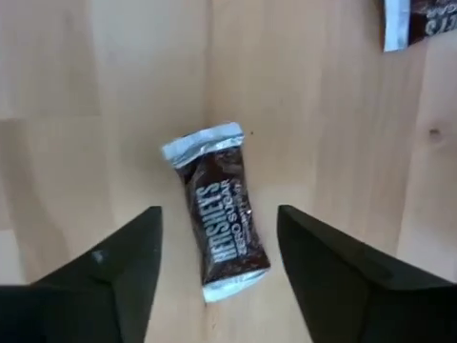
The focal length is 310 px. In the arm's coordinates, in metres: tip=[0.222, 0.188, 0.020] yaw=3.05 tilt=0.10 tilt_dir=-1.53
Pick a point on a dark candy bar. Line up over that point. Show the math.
Dark candy bar: at (224, 242)
Where the gripper would land: (226, 209)
Gap right in the image ≈ -0.001 m
Gap up in the image ≈ -0.013 m
Image right, in the arm's axes = (cos(yaw), sin(yaw)) = (cos(3.05), sin(3.05)) = (-0.996, 0.091)
Image up, in the arm's axes = (-sin(yaw), cos(yaw)) = (-0.091, -0.996)
Move = gap right × image right + gap up × image up = -0.001 × (-0.996, 0.091) + (-0.013) × (-0.091, -0.996) = (0.002, 0.013) m
New position = tip + move = (0.222, 0.188) + (0.002, 0.013) = (0.224, 0.201) m
Distance to move = √(0.002² + 0.013²) = 0.013 m
Already lined up (within 0.02 m)? 0.013 < 0.02, so yes
